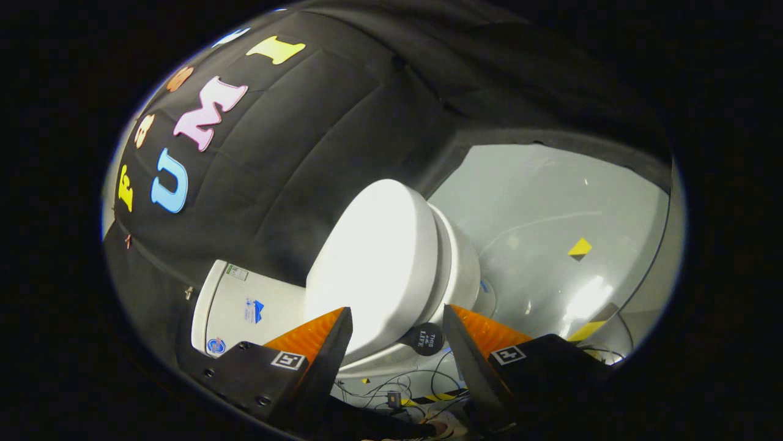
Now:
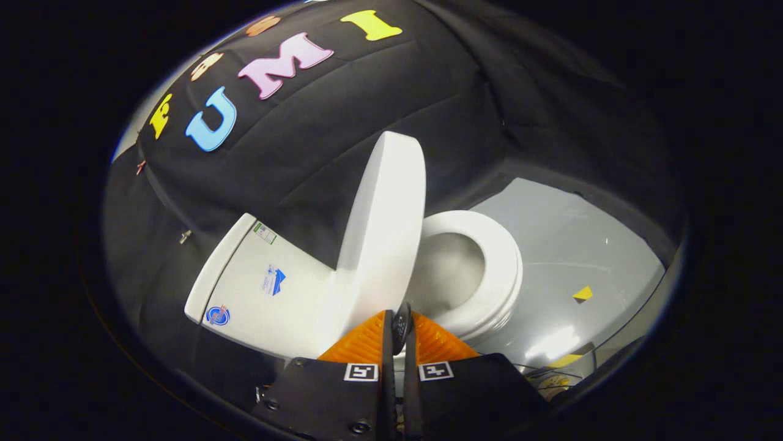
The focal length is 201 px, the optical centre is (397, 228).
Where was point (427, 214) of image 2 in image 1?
hidden
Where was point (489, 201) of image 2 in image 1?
[451, 177]
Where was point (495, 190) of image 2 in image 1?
[454, 165]
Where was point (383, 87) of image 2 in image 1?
[304, 104]
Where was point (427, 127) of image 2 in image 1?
[362, 126]
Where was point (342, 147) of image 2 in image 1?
[289, 172]
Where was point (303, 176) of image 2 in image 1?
[265, 209]
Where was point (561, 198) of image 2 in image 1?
[522, 152]
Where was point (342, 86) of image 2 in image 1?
[266, 116]
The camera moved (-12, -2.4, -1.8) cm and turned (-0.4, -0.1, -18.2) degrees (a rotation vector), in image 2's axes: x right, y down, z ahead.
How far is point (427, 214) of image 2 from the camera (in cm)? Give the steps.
Match in image 1: hidden, so can't triangulate
Estimated depth ≈ 99.8 cm
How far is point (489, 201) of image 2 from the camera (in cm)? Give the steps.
Match in image 1: (451, 177)
Lens distortion: too large to triangulate
Estimated depth ≈ 85.6 cm
